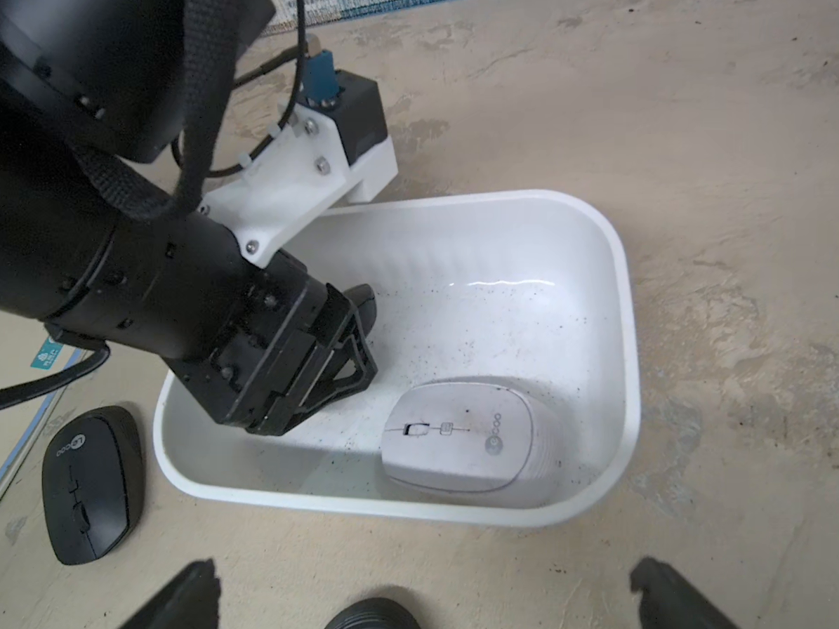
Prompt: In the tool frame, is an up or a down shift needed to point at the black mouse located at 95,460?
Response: Down.

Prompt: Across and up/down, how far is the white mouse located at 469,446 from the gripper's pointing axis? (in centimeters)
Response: Right 2.0 centimeters; down 7.2 centimeters.

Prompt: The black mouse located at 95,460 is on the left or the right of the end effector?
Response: Left.

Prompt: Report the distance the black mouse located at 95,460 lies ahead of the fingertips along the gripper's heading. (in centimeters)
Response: 17.2 centimeters.

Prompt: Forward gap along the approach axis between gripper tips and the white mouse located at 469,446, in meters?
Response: 0.127 meters.

